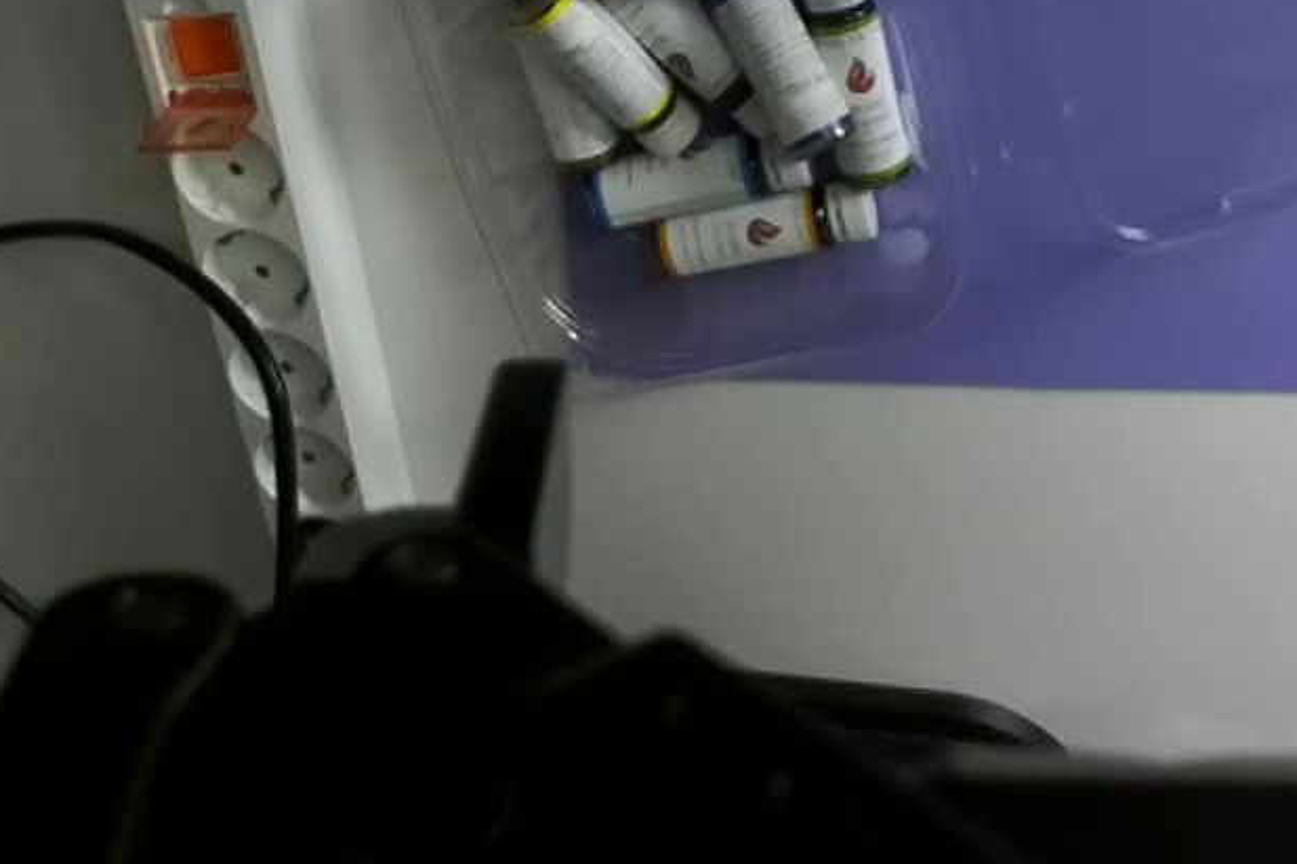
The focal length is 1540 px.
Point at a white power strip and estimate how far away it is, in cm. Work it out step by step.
Pixel: (268, 217)
Edge pixels: (186, 232), (348, 196)
Size in the image = √((348 - 186)² + (232 - 196)²) = 166 px
Real size ≈ 5.8 cm
Distance = focal length · real size / size in the image = 1540 · 5.8 / 166 = 53.8 cm
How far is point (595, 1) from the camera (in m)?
0.51
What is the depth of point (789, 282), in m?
0.57
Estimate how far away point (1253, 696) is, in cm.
63.5
